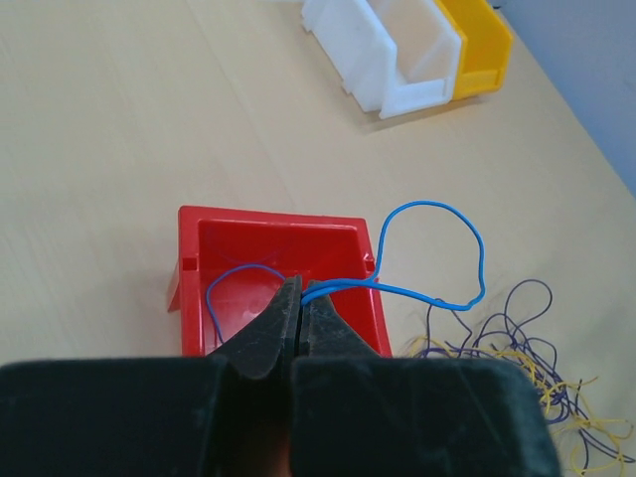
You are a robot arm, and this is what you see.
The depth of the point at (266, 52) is 40.0 cm.
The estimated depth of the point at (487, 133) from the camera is 51.8 cm.
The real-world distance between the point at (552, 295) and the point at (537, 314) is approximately 4.3 cm.
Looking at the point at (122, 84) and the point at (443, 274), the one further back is the point at (443, 274).
